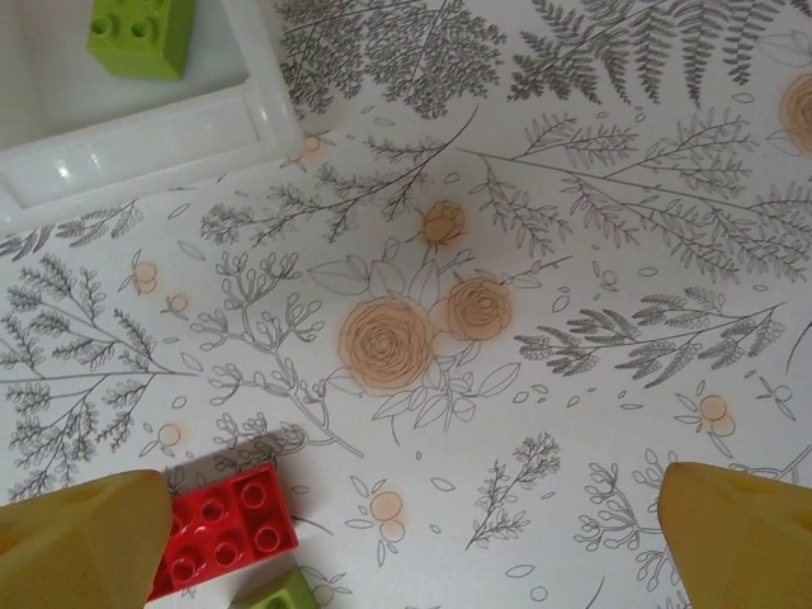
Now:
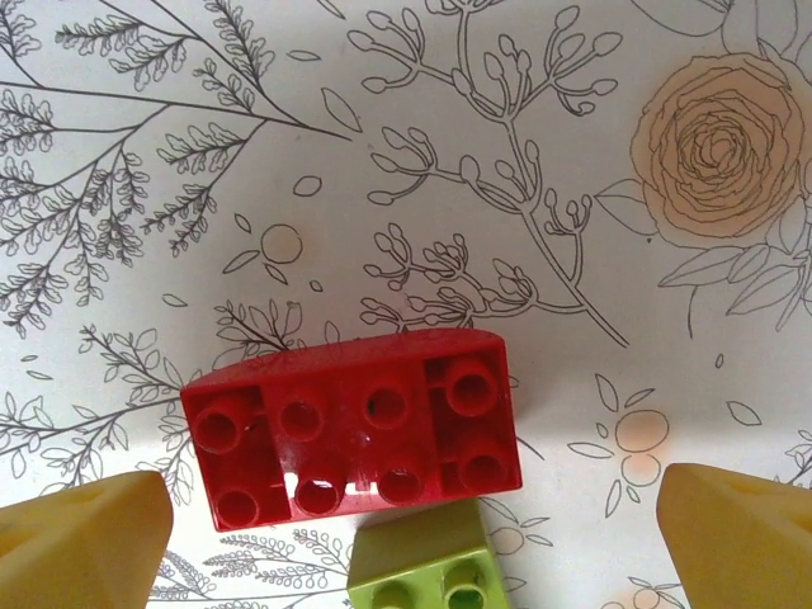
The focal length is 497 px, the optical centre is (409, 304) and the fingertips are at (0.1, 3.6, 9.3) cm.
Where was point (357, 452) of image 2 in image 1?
[201, 541]
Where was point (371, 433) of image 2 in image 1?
[206, 529]
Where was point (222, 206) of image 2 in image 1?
[137, 421]
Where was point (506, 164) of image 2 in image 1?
[277, 372]
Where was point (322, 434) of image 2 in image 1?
[183, 534]
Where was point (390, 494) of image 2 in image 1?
[220, 562]
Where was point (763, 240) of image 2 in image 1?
[421, 384]
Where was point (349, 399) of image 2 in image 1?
[194, 512]
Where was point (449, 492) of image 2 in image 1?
[258, 557]
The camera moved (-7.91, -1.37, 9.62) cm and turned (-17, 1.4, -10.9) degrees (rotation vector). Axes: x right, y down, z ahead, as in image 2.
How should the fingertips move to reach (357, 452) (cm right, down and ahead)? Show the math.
Same point in image 1: (201, 541)
Lens distortion: small
Corrected for the turn = (201, 541) rotated by (17, -1.4, 10.9) degrees = (178, 340)
Shift in x = 178 - 357 = -179 px
Pixels from centre = 178 - 409 = -231 px
Depth = (focal length × move right - pixels from centre × move ahead) / shift = (497 × (-7.91) - (-231) × 9.62) / (-179) = (-3931.27 - (-2222.22)) / (-179) = -1709.05 / (-179) = 9.5 cm
Right of the camera = (x - centre x) × depth / focal length = (357 - 409) × 9.5 / 497 = -1.0 cm
Down from the camera = (y - centre y) × depth / focal length = (452 - 304) × 9.5 / 497 = 2.8 cm
Offset = (right, down, depth) - fingertips = (-1.0, 2.8, 9.5) - (0.1, 3.6, 9.3) = (-1.1, -0.8, 0.2) cm
If I closed now, would that point be between the fingertips? maybe
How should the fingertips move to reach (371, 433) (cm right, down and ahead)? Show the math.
Same point in image 1: (206, 529)
Lens distortion: small
Corrected for the turn = (206, 529) rotated by (17, -1.4, 10.9) degrees = (184, 331)
Shift in x = 184 - 371 = -187 px
Pixels from centre = 184 - 409 = -225 px
Depth = (focal length × move right - pixels from centre × move ahead) / shift = (497 × (-7.91) - (-225) × 9.62) / (-187) = (-3931.27 - (-2164.5)) / (-187) = -1766.77 / (-187) = 9.4 cm
Right of the camera = (x - centre x) × depth / focal length = (371 - 409) × 9.4 / 497 = -0.7 cm
Down from the camera = (y - centre y) × depth / focal length = (433 - 304) × 9.4 / 497 = 2.4 cm
Offset = (right, down, depth) - fingertips = (-0.7, 2.4, 9.4) - (0.1, 3.6, 9.3) = (-0.8, -1.2, 0.1) cm
If I closed now, would that point be between the fingertips? maybe
